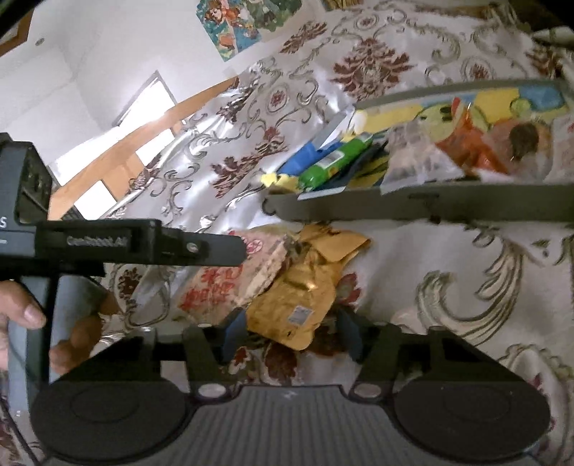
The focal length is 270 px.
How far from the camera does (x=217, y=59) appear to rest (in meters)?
1.01

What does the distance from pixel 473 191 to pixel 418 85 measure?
0.31 metres

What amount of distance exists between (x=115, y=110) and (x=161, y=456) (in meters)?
2.39

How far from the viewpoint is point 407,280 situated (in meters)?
0.14

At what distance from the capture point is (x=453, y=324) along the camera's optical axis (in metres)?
0.11

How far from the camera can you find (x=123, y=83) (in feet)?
4.41

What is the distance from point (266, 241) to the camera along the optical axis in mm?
213

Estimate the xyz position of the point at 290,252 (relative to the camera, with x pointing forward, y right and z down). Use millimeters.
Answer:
(206, 0, 2)

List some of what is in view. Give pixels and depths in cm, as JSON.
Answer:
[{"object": "rice cracker pack", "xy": [229, 283], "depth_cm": 19.7}, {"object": "gold packet", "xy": [298, 307], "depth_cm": 16.2}]

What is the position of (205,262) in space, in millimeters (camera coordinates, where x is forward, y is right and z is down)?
(132, -44, 7)

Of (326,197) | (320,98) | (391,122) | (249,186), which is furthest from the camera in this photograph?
(320,98)

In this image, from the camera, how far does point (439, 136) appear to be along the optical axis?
0.826ft

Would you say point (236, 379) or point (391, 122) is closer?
point (236, 379)

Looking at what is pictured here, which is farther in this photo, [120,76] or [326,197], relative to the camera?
[120,76]

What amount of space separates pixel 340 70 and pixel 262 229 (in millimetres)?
402

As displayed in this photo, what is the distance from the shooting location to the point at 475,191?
13.7 centimetres

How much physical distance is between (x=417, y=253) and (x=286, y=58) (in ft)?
2.08

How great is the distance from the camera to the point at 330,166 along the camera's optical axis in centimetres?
22.7
